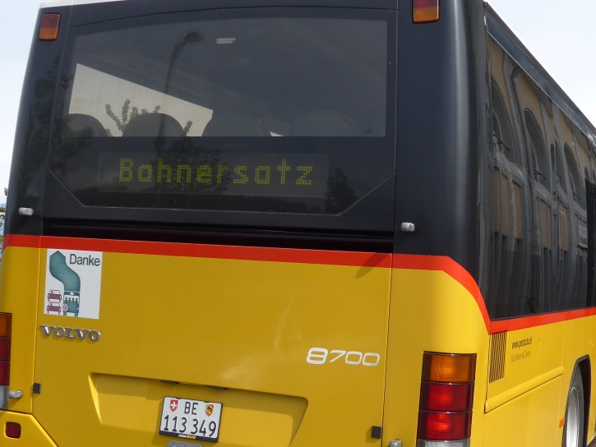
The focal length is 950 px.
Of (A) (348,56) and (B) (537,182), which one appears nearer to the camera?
(A) (348,56)

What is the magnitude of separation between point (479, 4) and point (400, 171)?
36.6 inches

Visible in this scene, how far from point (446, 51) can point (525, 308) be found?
158cm

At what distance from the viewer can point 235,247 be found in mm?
4552

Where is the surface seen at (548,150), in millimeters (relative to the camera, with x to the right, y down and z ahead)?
(1567, -456, 5876)

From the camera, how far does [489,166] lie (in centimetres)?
443

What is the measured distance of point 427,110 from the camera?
4.25m

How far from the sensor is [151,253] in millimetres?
4751

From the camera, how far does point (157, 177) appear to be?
187 inches

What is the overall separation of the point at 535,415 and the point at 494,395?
1.08 m

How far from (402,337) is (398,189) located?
66 centimetres

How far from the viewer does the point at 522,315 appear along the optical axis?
503cm

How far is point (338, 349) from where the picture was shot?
4319mm

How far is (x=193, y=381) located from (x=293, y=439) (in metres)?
0.58

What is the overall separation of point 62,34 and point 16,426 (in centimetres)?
211

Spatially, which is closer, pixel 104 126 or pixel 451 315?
pixel 451 315

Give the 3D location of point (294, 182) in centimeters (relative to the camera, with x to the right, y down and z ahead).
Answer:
(-1, -19, 443)

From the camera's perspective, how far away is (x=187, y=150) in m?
4.71

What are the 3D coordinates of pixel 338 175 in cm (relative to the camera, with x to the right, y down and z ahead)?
(19, -22, 435)

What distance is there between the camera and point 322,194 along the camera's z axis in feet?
14.3
